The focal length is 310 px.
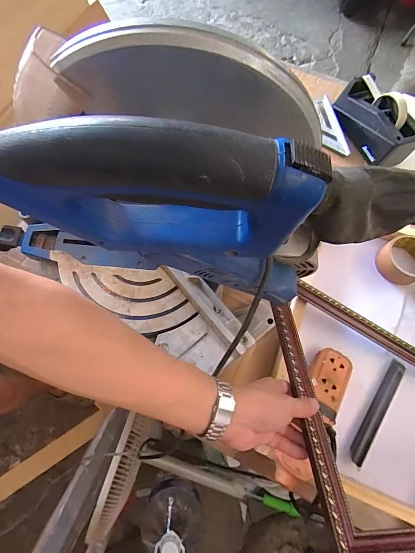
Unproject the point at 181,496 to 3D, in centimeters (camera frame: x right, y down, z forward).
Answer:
(-9.3, 74.0, 113.5)

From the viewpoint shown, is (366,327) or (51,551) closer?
(366,327)

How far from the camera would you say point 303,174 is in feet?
0.48

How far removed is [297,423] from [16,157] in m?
0.43

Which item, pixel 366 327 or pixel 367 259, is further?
pixel 367 259

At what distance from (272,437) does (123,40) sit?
43.4 cm

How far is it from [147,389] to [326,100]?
791 mm

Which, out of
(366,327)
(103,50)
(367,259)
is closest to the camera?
(103,50)

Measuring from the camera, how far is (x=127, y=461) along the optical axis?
0.90m

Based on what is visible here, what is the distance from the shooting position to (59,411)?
3.901 feet

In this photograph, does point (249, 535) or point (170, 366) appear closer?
point (170, 366)

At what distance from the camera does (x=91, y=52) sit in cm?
18.7

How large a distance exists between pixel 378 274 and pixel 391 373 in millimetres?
180

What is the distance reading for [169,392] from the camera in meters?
0.31

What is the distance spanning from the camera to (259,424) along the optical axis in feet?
1.16

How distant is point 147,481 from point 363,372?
0.91m

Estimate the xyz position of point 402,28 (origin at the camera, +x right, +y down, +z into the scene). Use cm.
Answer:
(130.7, -167.2, 200.3)

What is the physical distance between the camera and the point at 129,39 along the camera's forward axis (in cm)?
17.9

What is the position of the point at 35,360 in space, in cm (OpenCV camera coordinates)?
(-14.9, 7.1, 26.6)

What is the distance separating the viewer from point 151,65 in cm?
18.9

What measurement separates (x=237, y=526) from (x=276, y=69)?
1.35m

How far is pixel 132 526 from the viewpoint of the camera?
1.08m

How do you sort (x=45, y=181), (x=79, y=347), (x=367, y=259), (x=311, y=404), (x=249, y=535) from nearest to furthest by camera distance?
(x=45, y=181) < (x=79, y=347) < (x=311, y=404) < (x=367, y=259) < (x=249, y=535)
